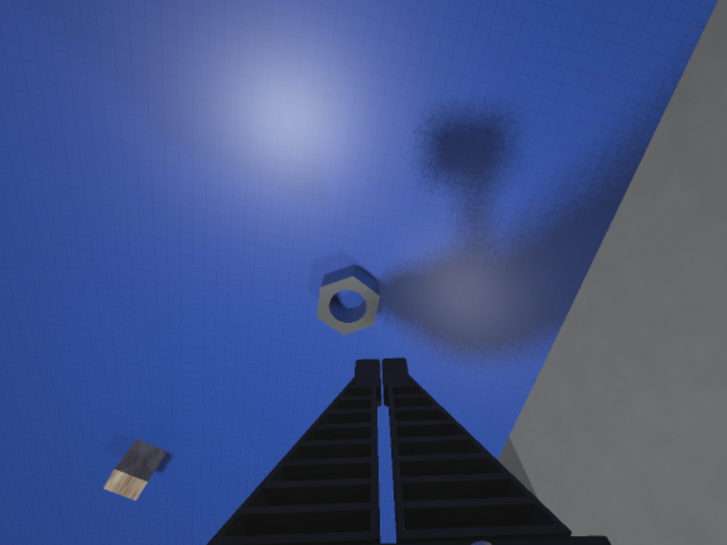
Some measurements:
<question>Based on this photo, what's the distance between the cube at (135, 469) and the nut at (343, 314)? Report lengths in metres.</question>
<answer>0.218 m</answer>
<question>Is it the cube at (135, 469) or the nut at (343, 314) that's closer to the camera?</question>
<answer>the nut</answer>
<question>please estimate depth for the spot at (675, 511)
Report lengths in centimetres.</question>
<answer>44.8 cm</answer>
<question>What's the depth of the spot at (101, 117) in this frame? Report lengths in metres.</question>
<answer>0.191 m</answer>
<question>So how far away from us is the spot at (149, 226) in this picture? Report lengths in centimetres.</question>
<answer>21.6 cm</answer>
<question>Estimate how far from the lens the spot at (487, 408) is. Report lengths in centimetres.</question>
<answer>27.2 cm</answer>
